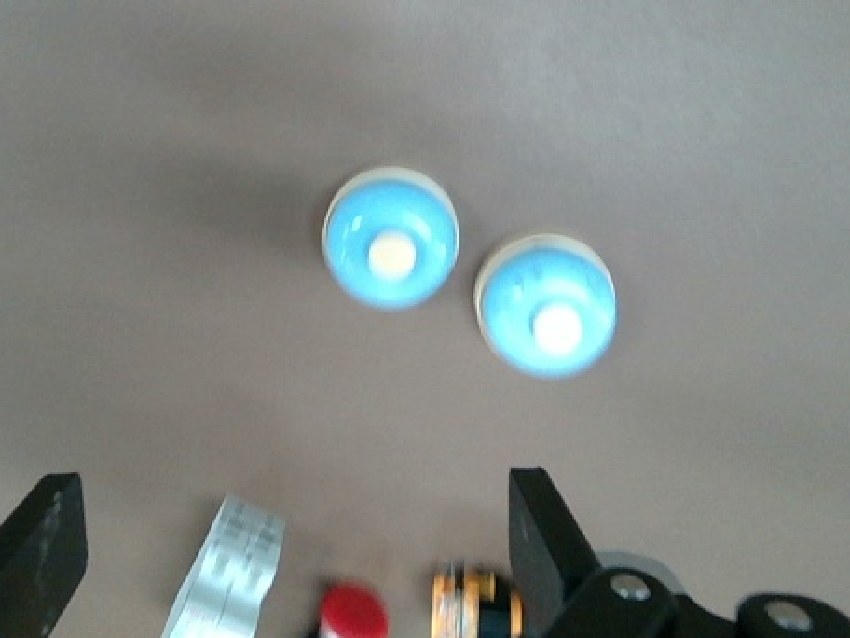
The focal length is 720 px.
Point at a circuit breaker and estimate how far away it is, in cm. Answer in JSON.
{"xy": [226, 581], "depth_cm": 34.6}
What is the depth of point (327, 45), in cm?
32.9
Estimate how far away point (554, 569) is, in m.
0.12
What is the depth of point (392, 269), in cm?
30.8
